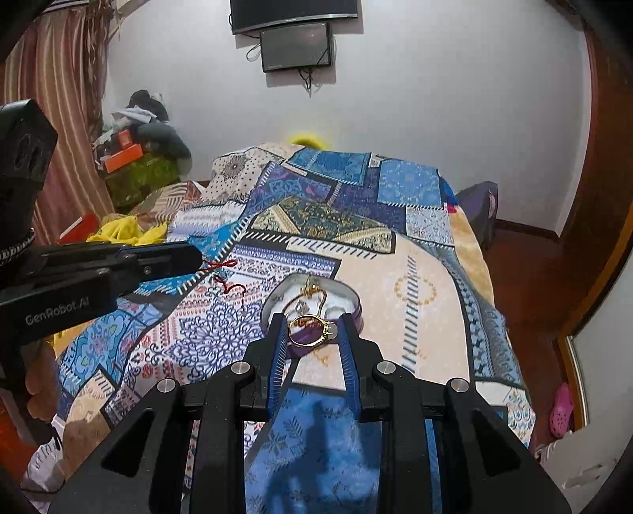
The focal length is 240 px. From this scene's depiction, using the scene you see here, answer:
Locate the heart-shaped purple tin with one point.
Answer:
(354, 307)

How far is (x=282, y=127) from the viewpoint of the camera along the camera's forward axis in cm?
133.5

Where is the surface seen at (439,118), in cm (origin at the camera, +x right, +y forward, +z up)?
(75.2, 107.2, 81.9)

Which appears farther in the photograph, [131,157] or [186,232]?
[131,157]

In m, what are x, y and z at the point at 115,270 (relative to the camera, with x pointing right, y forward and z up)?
(-0.091, 0.089, -0.004)

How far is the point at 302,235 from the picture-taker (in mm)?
379

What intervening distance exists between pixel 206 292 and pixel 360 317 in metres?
0.20

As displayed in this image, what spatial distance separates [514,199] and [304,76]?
5.210 feet

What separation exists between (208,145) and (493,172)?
1.94m

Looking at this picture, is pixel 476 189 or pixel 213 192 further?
pixel 476 189

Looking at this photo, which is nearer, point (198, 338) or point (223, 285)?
point (198, 338)

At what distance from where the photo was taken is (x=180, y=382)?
194 millimetres

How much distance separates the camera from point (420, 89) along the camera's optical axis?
3.273 feet

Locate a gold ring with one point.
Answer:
(311, 332)

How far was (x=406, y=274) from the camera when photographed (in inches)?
11.72

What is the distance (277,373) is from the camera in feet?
0.27

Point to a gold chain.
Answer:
[313, 291]

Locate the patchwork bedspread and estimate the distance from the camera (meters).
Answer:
(415,293), 0.267 meters

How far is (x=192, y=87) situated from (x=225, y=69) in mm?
280

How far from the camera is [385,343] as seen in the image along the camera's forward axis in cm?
21.7

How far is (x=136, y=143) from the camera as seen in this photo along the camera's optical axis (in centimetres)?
115.5
